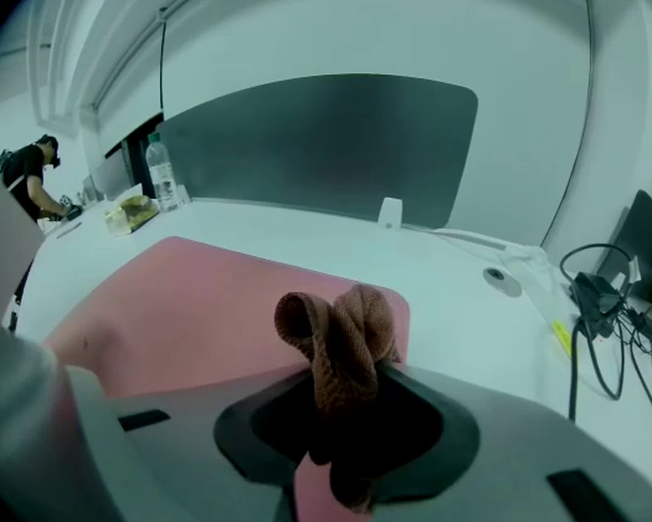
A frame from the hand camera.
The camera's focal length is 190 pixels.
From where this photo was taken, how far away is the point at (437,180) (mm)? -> 258
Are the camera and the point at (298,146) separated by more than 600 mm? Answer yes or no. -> No.
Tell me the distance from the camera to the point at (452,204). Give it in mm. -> 268
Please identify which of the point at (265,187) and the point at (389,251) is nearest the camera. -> point at (389,251)
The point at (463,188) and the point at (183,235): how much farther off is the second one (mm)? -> 85
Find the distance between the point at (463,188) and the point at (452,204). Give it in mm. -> 33
